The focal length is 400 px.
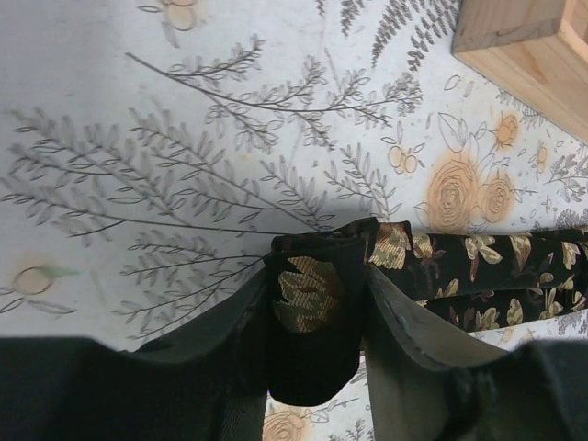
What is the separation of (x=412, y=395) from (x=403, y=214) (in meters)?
0.133

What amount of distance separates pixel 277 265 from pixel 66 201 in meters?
0.062

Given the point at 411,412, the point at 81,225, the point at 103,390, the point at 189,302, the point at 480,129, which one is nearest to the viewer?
the point at 103,390

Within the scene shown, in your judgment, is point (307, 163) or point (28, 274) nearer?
point (28, 274)

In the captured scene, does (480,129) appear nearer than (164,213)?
No

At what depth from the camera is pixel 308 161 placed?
0.153 metres

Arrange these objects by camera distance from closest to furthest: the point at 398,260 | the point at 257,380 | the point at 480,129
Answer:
the point at 257,380
the point at 398,260
the point at 480,129

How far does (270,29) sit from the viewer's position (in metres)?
0.136

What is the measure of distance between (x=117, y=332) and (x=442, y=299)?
0.146 m

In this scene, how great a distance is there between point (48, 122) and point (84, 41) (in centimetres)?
2.4

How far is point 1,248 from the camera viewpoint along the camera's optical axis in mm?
110

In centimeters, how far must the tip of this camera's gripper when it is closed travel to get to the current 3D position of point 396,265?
3.7

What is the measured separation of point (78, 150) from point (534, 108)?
0.232m

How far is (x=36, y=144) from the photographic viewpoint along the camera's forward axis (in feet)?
0.359

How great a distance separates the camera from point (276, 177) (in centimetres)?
14.7

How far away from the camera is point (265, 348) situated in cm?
11.2

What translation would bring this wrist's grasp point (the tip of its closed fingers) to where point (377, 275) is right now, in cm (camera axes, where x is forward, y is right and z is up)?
(-2.0, 1.8, 0.2)

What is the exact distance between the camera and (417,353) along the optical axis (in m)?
0.067

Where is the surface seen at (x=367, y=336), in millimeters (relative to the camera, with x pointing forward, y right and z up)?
(117, 22, -35)

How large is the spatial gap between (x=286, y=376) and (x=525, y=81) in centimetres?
17.8

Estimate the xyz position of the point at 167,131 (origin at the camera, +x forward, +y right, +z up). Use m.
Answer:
(0.125, -0.039, 0.027)

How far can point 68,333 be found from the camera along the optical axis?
12.1 cm

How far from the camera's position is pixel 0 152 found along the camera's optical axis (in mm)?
106

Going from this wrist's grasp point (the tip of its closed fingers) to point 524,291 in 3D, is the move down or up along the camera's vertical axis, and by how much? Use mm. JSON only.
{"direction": "down", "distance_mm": 23}

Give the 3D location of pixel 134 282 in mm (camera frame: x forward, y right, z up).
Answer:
(128, -50, -20)

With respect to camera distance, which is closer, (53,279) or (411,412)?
(411,412)

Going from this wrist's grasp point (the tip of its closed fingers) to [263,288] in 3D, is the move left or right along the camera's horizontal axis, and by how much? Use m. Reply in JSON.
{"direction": "left", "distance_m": 0.019}
